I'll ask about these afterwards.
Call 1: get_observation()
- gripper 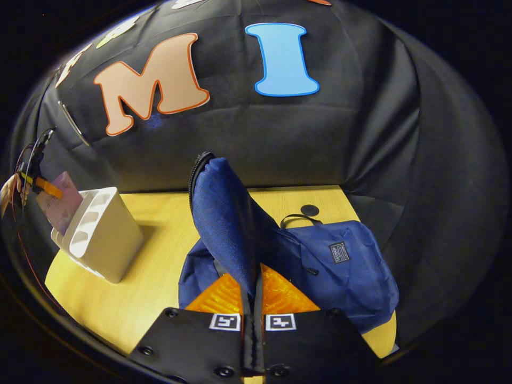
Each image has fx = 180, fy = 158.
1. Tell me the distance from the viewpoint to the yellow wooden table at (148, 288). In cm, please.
27.4 cm
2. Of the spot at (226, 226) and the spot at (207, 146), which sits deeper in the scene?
The spot at (207, 146)
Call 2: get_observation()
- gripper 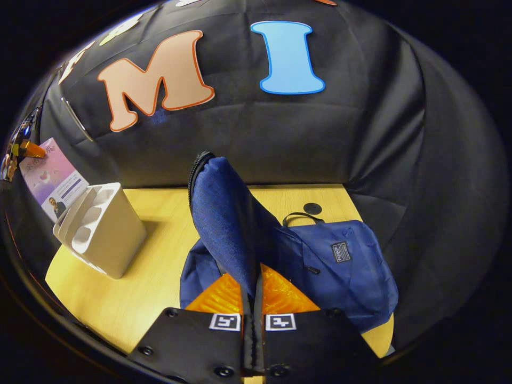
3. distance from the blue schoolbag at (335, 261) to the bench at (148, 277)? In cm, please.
41.0 cm
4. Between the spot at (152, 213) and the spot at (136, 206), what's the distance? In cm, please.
11.3 cm
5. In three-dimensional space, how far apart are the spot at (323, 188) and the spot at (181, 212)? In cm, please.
47.1 cm
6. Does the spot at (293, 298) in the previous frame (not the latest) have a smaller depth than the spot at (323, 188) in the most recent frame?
Yes
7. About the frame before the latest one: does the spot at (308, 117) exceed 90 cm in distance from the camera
No
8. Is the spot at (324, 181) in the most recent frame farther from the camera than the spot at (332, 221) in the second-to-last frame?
Yes
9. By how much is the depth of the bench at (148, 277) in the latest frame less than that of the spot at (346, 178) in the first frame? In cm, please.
22.3 cm
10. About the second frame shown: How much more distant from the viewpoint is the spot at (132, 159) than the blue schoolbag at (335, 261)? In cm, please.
23.7 cm
